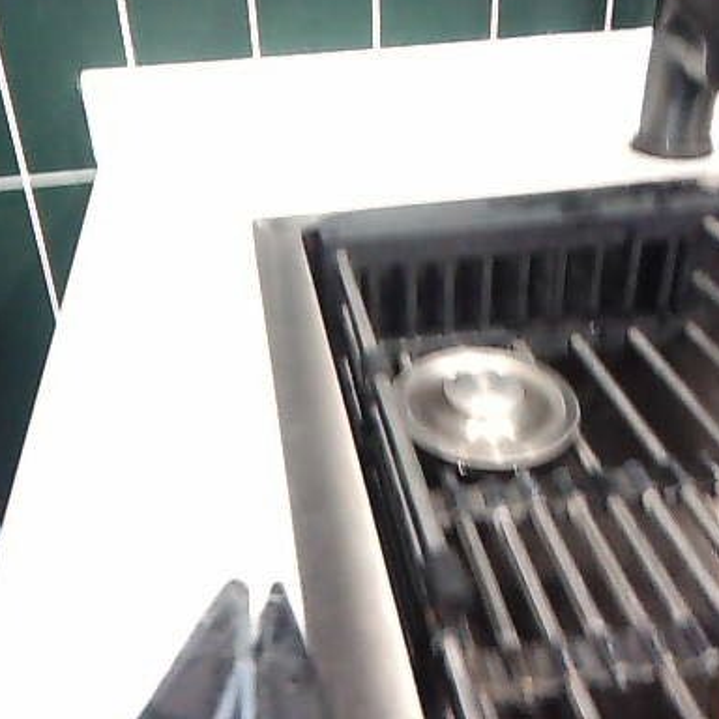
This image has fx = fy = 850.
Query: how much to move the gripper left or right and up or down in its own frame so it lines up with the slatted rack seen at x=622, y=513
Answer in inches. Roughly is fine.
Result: Go 5 inches to the right and 7 inches down.
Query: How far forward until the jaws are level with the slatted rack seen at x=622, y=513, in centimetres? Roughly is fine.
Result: Estimated 19 centimetres.
